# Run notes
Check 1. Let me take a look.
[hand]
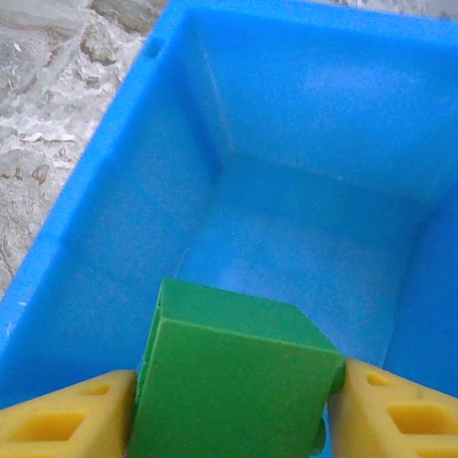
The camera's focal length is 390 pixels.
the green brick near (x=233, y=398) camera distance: 3.1 in.
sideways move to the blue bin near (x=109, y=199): Left: 1.9 in.
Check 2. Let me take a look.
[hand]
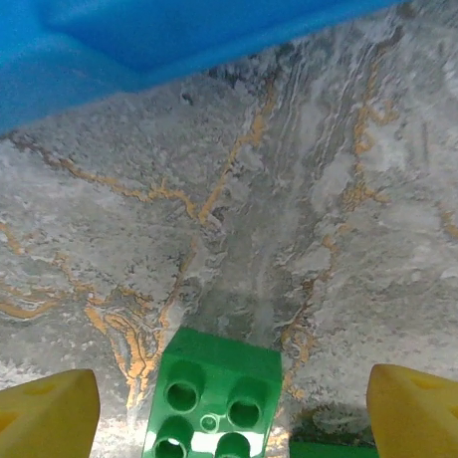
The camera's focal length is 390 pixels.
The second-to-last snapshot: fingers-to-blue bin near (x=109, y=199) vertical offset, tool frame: Up: 0.8 in.
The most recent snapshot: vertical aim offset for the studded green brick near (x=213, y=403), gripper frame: Down: 0.4 in.
